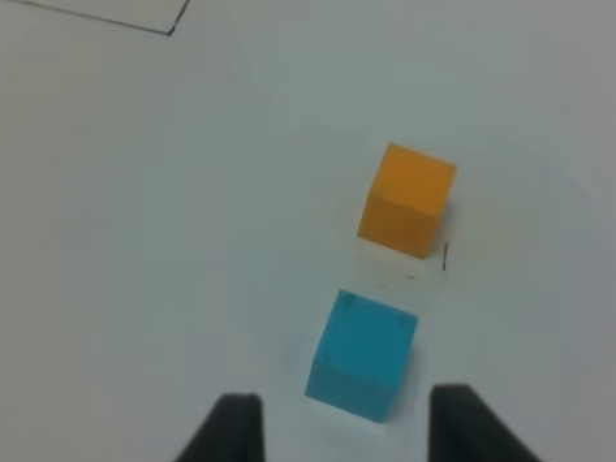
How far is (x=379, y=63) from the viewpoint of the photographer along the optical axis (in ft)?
1.784

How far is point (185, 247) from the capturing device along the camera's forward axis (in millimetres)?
430

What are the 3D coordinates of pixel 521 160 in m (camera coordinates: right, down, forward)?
(0.135, -0.045, 0.503)

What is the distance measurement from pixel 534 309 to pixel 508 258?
0.114ft

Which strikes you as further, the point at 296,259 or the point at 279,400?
the point at 296,259

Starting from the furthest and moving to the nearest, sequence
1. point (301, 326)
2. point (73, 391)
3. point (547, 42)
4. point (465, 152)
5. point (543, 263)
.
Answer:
point (547, 42)
point (465, 152)
point (543, 263)
point (301, 326)
point (73, 391)

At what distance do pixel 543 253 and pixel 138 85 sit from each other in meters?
0.267

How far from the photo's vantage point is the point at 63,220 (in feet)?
1.412

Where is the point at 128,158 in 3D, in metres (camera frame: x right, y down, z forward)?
(-0.104, -0.042, 0.463)

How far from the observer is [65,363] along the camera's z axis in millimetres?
380

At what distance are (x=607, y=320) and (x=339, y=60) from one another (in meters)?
0.242

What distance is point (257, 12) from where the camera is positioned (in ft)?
1.836

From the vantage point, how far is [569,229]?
18.60 inches

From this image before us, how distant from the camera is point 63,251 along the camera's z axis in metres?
0.418

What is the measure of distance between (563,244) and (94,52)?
1.034 ft

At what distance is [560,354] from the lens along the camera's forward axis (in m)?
0.418

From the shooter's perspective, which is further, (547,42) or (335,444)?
(547,42)

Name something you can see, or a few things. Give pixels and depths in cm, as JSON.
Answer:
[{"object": "blue cube", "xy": [362, 353], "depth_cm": 36.1}, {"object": "orange cube", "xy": [408, 198], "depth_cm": 41.9}]
